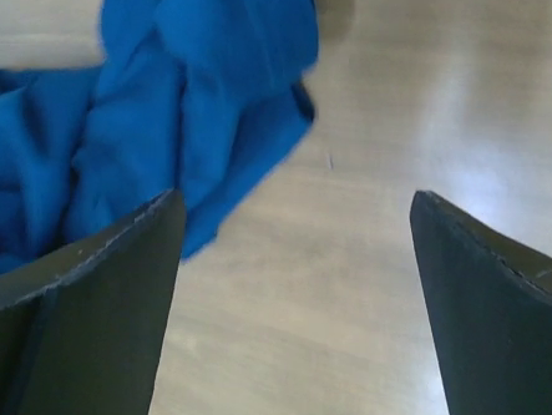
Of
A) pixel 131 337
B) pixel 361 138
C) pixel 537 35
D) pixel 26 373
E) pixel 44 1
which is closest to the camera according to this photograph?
pixel 26 373

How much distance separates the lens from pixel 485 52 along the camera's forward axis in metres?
0.213

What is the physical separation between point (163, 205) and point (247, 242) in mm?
166

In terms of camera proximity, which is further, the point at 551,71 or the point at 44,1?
the point at 44,1

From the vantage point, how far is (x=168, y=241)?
0.139 m

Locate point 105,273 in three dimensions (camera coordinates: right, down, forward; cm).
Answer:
(-3.3, 1.3, 9.6)

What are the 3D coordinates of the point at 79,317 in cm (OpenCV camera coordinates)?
(-3.4, 1.9, 8.7)

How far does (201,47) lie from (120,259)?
0.476ft

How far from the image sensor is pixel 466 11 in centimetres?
21.2

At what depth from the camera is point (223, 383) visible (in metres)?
0.342

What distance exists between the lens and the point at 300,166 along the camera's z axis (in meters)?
0.271

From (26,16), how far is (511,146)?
0.325 m

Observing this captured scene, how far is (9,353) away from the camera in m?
0.068

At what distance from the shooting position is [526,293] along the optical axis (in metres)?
0.080

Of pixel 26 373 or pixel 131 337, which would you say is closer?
pixel 26 373

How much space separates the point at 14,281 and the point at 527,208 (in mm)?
209

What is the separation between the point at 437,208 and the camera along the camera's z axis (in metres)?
0.129

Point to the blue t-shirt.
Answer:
[190, 84]
